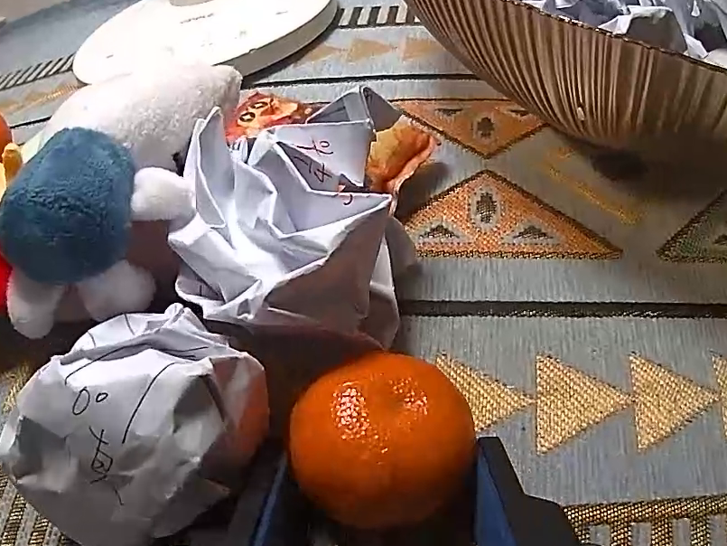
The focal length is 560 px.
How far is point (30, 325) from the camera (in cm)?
11.8
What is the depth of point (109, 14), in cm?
34.7
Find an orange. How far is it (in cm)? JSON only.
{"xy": [381, 435], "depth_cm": 10.2}
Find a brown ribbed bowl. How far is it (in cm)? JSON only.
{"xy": [612, 92], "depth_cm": 12.3}
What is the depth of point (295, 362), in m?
0.14
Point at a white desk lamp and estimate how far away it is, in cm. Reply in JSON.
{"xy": [216, 10], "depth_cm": 27.7}
